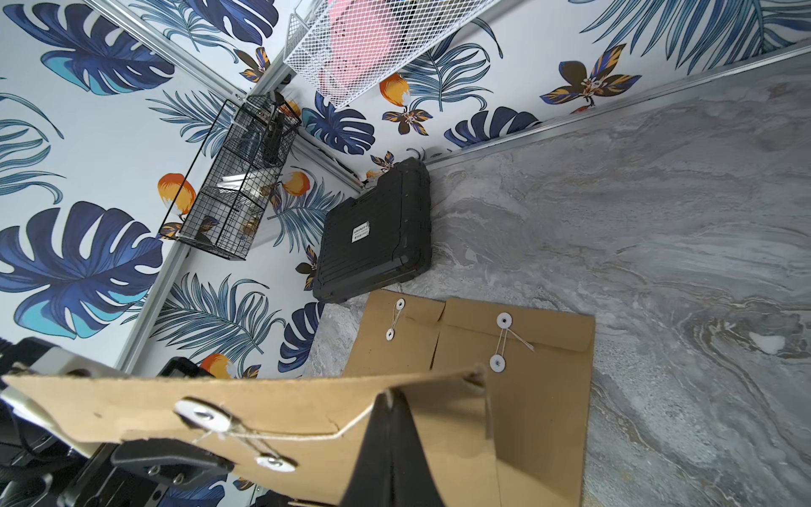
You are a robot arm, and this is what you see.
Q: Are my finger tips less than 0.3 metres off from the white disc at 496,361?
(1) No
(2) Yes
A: (1)
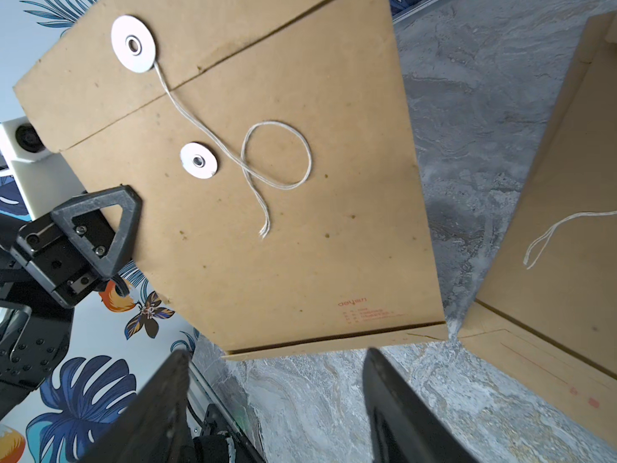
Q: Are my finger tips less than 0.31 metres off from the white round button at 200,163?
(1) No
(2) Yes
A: (2)
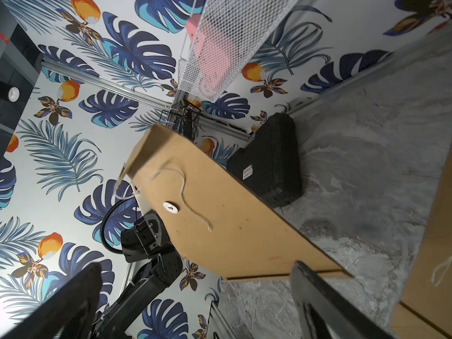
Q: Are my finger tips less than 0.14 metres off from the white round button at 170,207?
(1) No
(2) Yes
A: (1)
